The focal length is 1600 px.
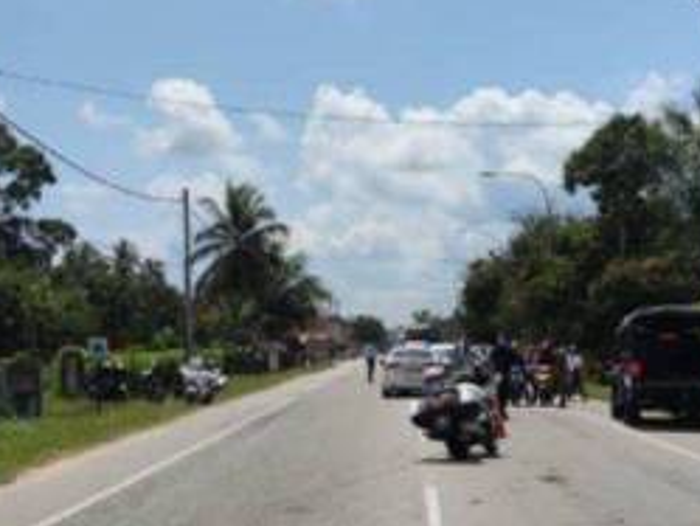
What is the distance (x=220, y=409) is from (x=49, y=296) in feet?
122

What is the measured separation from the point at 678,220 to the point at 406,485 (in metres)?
41.2

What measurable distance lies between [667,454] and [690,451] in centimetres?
87

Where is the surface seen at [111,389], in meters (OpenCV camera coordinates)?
(-6.87, 3.66, 46.54)

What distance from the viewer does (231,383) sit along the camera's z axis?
7220 centimetres

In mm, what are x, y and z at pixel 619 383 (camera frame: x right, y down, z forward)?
(5620, 2517, 32925)

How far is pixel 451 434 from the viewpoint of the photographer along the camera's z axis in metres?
21.8

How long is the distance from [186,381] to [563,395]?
13167 mm

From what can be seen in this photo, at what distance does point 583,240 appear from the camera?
72.4 m

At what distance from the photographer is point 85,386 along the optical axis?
47.9 meters

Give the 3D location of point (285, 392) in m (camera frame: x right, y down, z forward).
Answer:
(-2.39, 4.82, 59.55)

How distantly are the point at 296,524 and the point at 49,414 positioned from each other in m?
27.8

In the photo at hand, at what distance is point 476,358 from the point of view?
124 ft

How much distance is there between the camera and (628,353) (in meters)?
32.1

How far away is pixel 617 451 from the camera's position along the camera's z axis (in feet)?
77.9

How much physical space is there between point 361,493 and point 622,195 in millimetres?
57615

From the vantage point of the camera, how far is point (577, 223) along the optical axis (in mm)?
78634

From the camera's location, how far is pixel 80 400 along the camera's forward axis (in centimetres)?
4927
